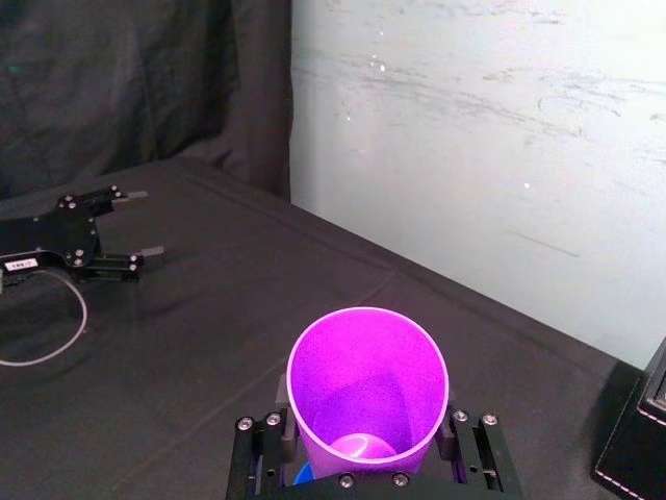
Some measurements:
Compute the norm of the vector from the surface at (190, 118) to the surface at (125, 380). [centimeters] 60.8cm
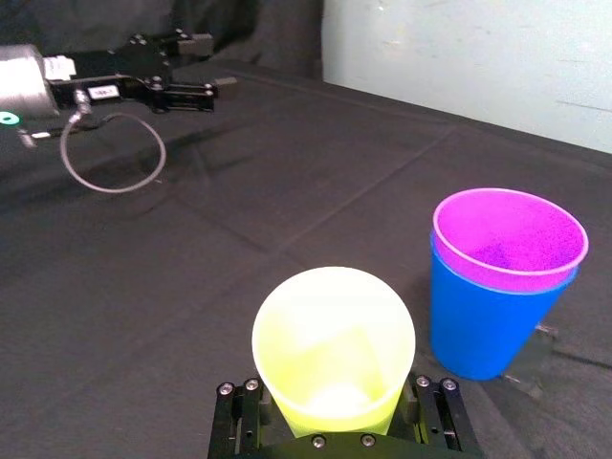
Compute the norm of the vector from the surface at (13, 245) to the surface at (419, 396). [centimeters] 37.2cm
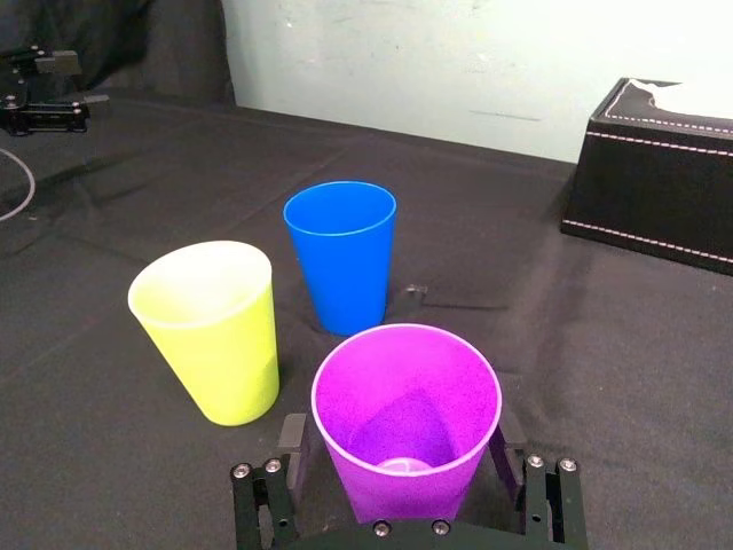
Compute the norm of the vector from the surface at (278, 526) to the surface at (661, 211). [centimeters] 32.9cm
